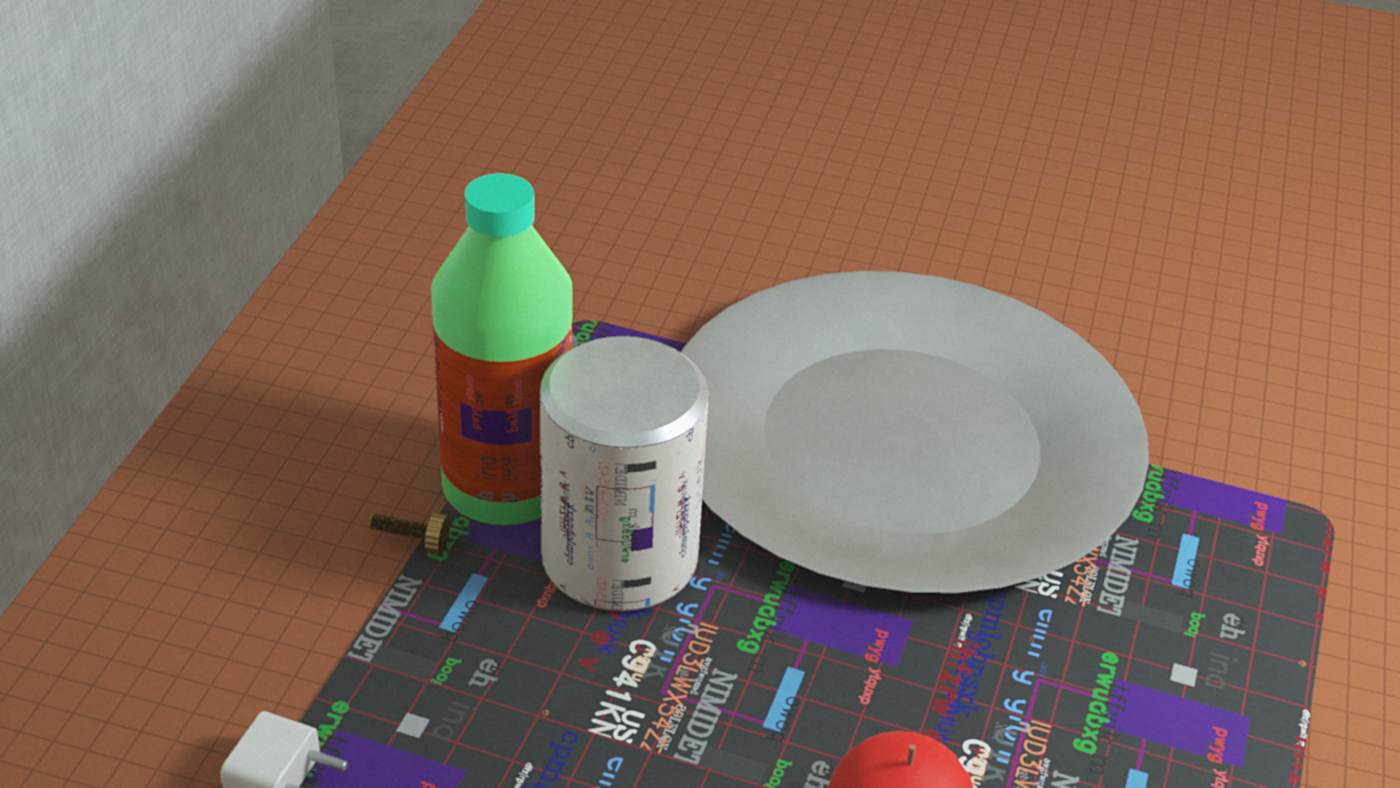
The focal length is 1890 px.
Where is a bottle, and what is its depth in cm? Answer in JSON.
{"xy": [496, 352], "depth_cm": 84.8}
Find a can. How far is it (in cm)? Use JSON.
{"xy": [622, 471], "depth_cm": 81.6}
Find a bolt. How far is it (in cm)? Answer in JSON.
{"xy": [415, 529], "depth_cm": 89.6}
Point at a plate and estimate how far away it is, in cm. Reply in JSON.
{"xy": [914, 432], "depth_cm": 97.8}
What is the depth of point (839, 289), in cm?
104.9
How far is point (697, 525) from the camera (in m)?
0.87
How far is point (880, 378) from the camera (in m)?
1.01
